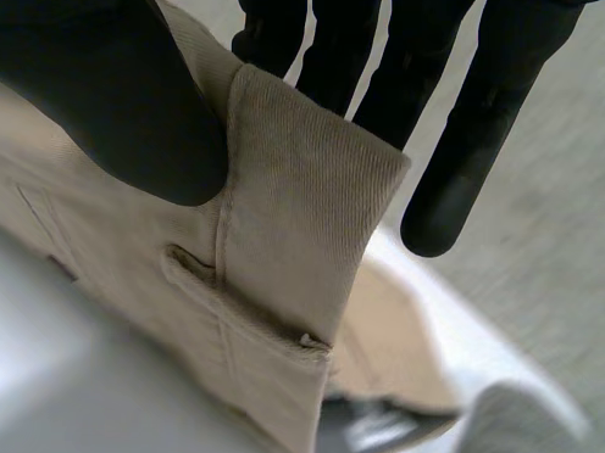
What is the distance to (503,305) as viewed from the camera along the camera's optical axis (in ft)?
2.24

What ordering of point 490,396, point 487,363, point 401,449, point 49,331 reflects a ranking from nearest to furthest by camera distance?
point 49,331
point 401,449
point 490,396
point 487,363

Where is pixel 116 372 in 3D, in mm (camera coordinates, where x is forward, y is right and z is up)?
(233, -93, -73)

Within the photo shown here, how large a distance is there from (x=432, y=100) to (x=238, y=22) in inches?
12.43

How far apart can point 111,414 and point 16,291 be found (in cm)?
7.8

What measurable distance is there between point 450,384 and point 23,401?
376mm

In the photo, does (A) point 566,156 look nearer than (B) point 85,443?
No

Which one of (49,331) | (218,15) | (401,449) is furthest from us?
(218,15)

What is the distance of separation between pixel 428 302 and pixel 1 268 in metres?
0.48

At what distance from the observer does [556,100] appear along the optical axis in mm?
613

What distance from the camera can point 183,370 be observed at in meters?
0.26

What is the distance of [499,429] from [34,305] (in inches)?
12.98

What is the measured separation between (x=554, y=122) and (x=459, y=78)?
130 mm

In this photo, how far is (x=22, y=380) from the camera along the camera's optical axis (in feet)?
0.65

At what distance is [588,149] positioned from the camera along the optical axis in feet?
2.00

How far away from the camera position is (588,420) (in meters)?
0.68

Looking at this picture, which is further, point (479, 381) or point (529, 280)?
point (529, 280)

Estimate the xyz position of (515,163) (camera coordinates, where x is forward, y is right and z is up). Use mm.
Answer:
(643, 279, 82)

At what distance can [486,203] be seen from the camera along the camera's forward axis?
665 mm

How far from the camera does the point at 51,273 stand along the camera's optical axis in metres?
0.25

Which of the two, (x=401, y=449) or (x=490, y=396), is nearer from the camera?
(x=401, y=449)

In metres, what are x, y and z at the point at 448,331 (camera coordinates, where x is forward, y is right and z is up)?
(0.566, 0.170, -0.124)

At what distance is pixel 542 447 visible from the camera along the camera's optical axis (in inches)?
13.48
